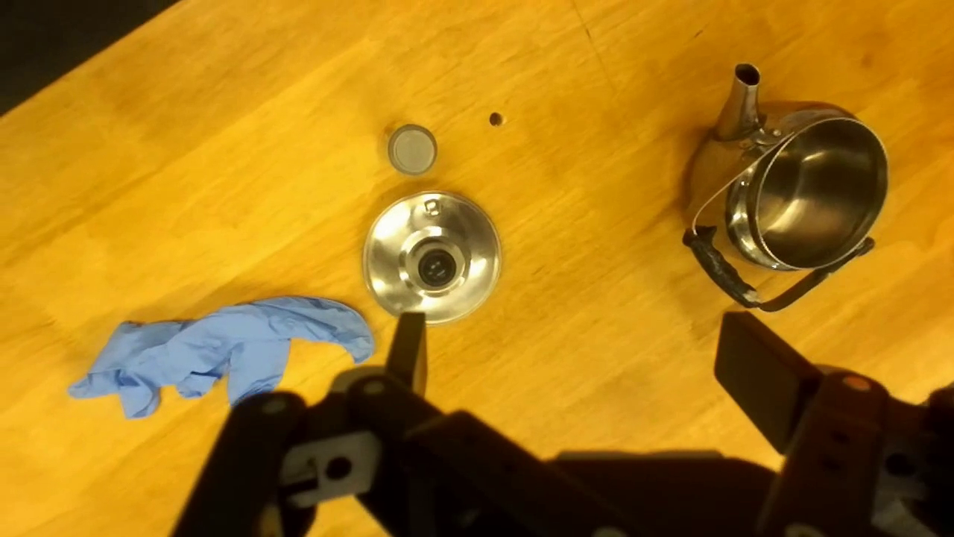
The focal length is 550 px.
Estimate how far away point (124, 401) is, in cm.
36.2
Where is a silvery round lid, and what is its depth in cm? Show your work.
Location: (432, 245)
Edges: (366, 240), (499, 273)
Apparent span = sqrt((499 - 366)^2 + (273 - 240)^2) = 137 px
Actual span ≈ 9.5 cm
Depth = focal length * actual span / apparent span = 550 * 9.5 / 137 = 38.1 cm
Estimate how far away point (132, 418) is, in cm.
36.8
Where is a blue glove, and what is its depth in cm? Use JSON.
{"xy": [177, 353], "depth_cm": 34.5}
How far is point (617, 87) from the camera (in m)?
0.38
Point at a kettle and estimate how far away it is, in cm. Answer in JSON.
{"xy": [826, 155], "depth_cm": 37.6}
